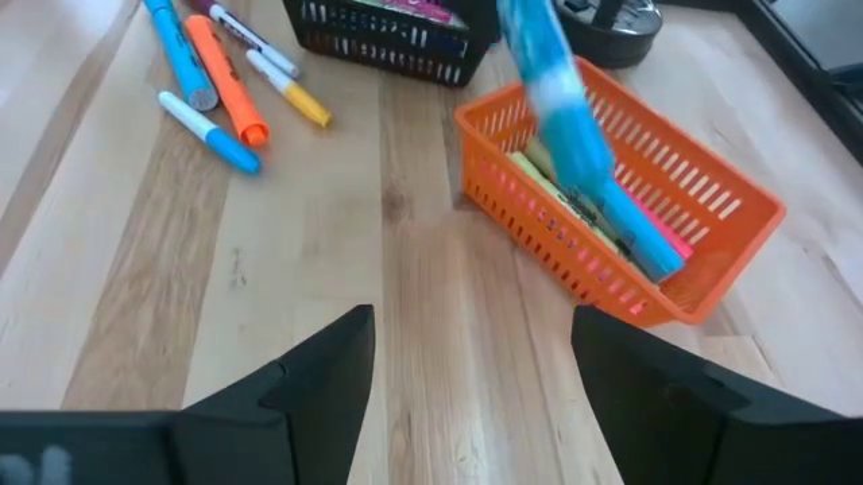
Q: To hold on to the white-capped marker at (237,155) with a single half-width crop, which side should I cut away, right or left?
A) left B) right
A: B)
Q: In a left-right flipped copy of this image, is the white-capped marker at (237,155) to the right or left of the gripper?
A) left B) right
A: B)
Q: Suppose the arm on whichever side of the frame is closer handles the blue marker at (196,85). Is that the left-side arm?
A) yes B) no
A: A)
